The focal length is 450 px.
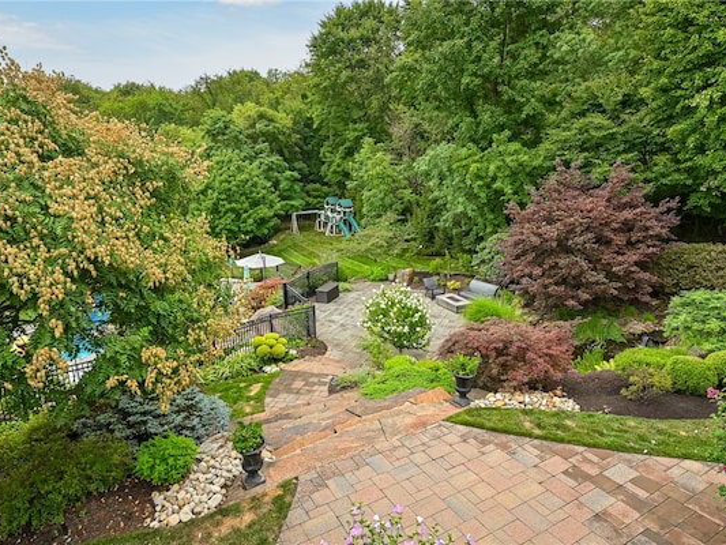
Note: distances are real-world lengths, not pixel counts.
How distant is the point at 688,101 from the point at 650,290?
4.44 m

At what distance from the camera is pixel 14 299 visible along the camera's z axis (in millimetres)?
3245

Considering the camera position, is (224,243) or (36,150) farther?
(224,243)

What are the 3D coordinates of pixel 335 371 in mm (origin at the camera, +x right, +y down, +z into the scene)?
(-595, 2139, 9809)

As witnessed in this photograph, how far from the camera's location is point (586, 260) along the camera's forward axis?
10353 mm

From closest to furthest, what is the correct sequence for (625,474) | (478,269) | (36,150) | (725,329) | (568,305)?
1. (36,150)
2. (625,474)
3. (725,329)
4. (568,305)
5. (478,269)

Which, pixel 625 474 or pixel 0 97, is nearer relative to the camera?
pixel 0 97

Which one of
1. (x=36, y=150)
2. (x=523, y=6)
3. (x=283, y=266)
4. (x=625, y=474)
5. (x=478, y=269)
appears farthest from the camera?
(x=283, y=266)

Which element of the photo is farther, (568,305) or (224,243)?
(568,305)

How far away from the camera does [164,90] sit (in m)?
46.3

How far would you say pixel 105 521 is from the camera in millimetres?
4146

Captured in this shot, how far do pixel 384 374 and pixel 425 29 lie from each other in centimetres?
1186

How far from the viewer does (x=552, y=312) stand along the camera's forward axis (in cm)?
1112

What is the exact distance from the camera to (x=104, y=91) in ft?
169

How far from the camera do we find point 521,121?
1500 cm

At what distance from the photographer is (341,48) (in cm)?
2854

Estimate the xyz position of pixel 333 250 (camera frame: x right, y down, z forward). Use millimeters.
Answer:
(-1536, -1146, 23049)

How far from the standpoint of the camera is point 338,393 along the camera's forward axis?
821 cm

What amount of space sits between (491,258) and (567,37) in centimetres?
666

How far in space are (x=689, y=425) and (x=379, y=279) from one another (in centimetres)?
1341

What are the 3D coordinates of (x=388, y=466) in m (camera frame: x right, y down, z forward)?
(0.27, 2.04, 4.78)

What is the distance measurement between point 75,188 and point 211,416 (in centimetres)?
360

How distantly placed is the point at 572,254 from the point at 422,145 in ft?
42.4
